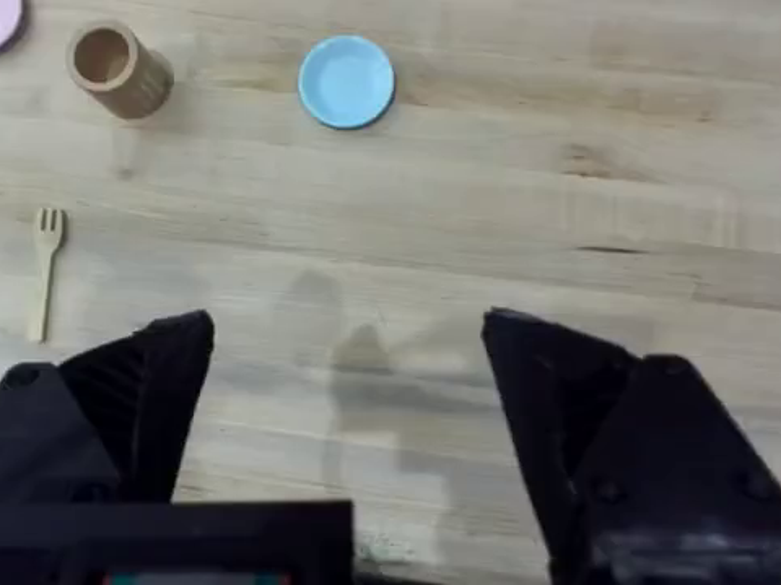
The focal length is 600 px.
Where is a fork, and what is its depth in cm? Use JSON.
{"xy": [49, 221], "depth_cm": 50.7}
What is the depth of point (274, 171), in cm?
50.0
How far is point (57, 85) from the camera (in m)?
0.519
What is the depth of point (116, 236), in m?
0.504
